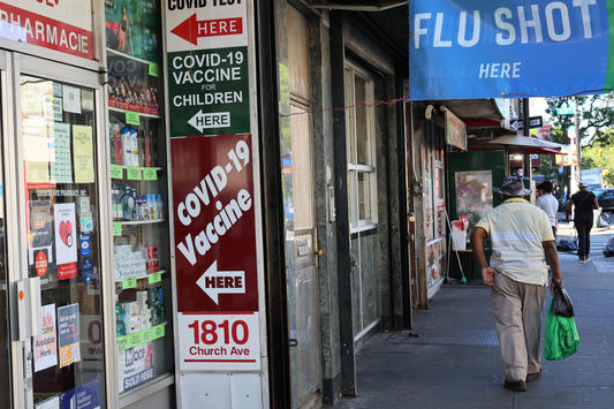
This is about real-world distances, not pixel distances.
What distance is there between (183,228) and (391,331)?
5.30m

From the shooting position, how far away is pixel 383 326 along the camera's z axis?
32.4ft

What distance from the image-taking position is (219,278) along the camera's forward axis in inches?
198

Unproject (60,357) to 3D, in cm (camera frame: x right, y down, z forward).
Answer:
(-123, 77, 407)

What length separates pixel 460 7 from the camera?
493 centimetres

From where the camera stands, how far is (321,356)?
21.8 feet

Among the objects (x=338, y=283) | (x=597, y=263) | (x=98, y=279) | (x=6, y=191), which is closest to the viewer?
(x=6, y=191)

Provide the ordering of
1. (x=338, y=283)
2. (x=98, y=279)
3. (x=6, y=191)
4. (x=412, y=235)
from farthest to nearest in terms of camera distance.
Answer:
(x=412, y=235), (x=338, y=283), (x=98, y=279), (x=6, y=191)

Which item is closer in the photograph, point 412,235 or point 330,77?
point 330,77

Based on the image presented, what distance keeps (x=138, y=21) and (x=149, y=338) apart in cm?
196

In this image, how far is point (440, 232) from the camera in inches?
555

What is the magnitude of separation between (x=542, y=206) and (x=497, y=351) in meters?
8.02

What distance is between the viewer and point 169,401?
202 inches

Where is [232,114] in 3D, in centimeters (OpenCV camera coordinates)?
(-46, -55, 500)

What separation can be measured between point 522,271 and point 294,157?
7.60ft

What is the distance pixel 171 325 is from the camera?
520 cm

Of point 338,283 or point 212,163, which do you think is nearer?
point 212,163

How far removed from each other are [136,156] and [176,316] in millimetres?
1029

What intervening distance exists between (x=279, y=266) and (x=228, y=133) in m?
0.88

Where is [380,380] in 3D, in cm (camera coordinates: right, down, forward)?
(68, 162, 739)

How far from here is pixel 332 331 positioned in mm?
6729

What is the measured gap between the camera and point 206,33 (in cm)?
504

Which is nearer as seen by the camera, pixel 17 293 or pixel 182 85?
pixel 17 293
